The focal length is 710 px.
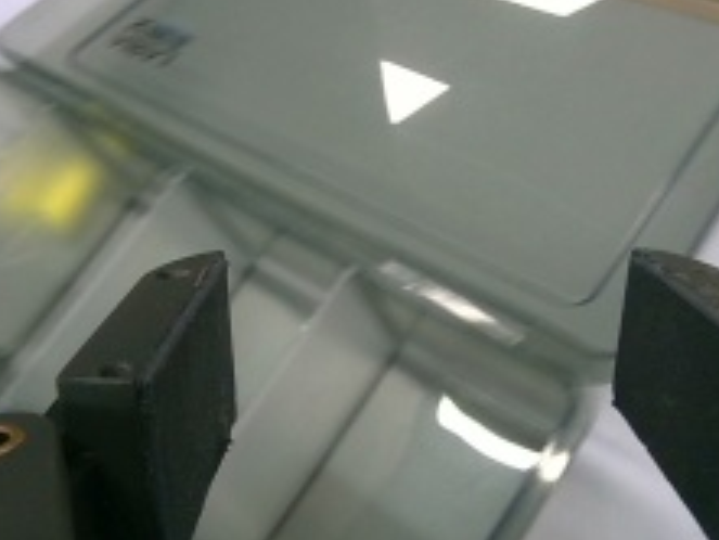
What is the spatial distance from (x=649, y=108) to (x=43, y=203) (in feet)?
0.524

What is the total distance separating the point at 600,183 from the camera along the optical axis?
17.7 cm

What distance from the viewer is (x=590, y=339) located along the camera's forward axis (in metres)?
0.159

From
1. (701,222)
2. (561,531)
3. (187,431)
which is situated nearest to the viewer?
(187,431)

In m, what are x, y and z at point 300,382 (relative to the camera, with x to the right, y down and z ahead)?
(-0.012, 0.023, 0.146)

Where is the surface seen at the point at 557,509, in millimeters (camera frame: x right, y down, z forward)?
(42, 51, 146)

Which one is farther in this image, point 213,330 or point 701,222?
point 701,222

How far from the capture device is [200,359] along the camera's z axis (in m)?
0.086

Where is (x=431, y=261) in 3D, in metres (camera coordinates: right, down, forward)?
(0.018, -0.002, 0.178)

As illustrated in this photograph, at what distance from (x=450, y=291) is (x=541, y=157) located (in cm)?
4.4

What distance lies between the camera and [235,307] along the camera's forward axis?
190 millimetres

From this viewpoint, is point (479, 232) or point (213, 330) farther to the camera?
point (479, 232)

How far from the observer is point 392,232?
0.186 metres

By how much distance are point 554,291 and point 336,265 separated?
0.056 m

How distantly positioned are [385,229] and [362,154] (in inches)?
1.04

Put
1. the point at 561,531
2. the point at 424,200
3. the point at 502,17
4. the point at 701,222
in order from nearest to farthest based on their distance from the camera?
1. the point at 561,531
2. the point at 701,222
3. the point at 424,200
4. the point at 502,17

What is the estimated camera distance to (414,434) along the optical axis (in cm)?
16.2

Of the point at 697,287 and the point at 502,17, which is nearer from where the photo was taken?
the point at 697,287

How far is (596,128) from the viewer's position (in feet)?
0.603

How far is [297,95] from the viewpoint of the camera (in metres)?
0.216

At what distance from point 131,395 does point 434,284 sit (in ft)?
0.374

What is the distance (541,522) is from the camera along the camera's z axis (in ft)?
0.479
